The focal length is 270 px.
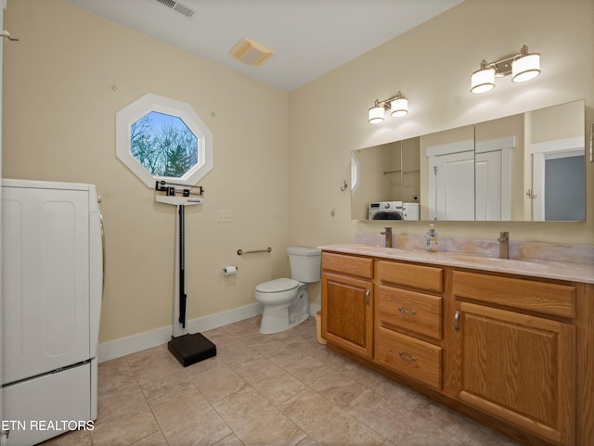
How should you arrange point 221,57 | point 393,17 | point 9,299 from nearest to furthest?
1. point 9,299
2. point 393,17
3. point 221,57

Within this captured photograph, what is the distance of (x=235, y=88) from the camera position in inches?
118

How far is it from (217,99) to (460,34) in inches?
88.1

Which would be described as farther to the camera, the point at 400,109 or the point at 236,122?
the point at 236,122

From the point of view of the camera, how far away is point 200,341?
238 centimetres

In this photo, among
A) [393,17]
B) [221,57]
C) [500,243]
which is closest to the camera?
[500,243]

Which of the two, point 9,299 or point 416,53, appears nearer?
point 9,299

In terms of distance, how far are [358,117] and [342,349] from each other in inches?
85.5

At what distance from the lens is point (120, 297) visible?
228 cm

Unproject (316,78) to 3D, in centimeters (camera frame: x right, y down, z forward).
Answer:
(22, -167, 312)

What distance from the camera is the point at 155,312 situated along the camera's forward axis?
2467 mm

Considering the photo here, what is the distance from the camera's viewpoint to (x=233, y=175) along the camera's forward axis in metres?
2.98

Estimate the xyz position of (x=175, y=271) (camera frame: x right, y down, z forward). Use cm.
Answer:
(-112, 45, 251)

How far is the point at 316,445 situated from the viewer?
137cm

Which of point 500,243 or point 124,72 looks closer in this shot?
point 500,243

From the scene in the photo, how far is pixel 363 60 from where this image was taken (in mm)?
2664

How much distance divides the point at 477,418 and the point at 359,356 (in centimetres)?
79

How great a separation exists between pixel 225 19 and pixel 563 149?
8.37ft

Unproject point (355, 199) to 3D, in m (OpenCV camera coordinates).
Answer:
(0.58, -0.23, 2.70)

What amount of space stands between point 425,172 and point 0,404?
115 inches

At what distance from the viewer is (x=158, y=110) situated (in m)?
2.51

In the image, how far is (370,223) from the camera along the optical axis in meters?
2.61

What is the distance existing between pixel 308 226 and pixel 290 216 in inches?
14.5
